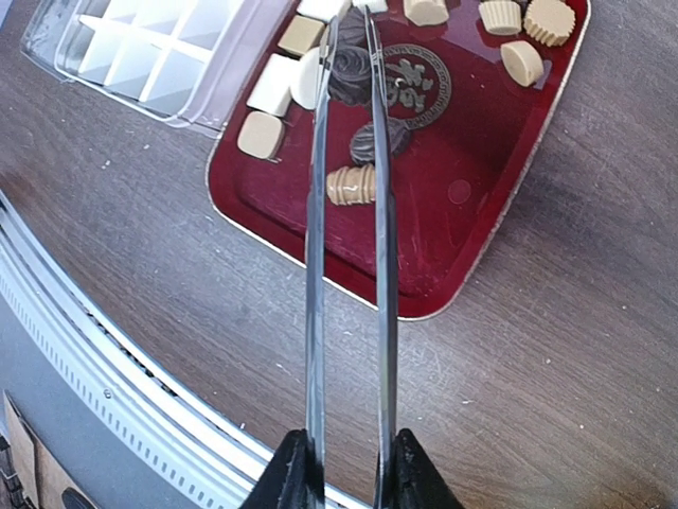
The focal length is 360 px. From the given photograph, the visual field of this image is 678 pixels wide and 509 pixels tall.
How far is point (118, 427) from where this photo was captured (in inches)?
11.35

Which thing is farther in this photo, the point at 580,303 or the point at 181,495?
the point at 181,495

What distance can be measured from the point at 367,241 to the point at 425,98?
0.297ft

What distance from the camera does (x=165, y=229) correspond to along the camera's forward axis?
0.247m

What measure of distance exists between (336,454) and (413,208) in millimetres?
180

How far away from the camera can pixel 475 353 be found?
202mm

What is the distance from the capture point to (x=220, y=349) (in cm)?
24.5

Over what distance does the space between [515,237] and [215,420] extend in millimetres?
256

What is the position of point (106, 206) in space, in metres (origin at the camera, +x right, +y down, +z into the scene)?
(-0.205, -0.039, 0.262)

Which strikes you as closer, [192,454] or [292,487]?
[292,487]

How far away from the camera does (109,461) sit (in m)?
0.302

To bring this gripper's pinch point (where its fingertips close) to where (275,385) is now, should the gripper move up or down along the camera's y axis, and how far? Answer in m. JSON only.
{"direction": "down", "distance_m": 0.039}

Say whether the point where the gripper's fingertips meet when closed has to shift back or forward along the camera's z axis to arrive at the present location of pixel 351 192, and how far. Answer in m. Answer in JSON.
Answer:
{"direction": "forward", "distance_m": 0.101}

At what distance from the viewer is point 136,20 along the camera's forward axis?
0.178 meters

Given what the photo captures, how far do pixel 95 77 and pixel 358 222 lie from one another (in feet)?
0.763

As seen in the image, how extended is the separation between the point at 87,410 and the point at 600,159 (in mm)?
509

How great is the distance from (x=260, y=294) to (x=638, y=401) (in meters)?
0.275

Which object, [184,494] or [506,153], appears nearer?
[506,153]

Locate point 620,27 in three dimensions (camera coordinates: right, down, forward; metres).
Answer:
(0.180, -0.147, 0.153)

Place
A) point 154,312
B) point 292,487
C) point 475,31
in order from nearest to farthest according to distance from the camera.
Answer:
point 292,487
point 475,31
point 154,312

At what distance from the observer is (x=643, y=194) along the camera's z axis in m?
0.165

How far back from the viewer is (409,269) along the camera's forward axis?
20.4cm

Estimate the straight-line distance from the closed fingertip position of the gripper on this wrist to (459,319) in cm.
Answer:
12.9

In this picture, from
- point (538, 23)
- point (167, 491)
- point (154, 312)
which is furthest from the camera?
point (167, 491)

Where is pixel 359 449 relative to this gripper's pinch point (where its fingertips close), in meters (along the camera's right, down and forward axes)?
(0.009, 0.084, 0.135)

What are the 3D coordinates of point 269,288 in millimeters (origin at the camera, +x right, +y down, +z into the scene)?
(-48, 24, 230)

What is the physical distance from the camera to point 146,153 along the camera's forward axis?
0.805ft
